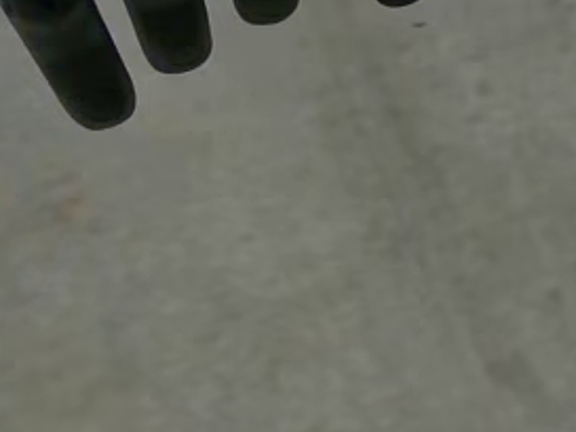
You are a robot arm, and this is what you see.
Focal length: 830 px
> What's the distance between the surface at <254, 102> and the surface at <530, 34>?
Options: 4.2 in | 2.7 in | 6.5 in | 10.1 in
10.1 in
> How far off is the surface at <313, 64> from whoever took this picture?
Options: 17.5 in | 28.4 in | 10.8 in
28.4 in
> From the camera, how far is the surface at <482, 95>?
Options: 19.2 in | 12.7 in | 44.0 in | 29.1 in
29.1 in
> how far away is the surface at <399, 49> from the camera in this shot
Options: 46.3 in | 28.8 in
28.8 in
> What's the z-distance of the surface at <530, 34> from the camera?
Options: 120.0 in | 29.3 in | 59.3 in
29.3 in
